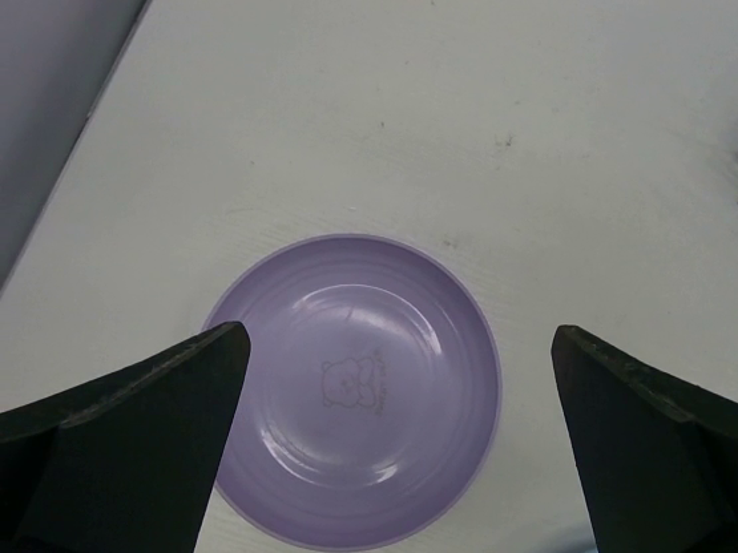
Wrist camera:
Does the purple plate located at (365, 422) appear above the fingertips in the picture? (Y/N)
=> N
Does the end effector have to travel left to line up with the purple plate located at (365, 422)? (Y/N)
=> Y
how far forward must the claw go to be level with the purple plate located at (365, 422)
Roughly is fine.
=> Approximately 0.06 m
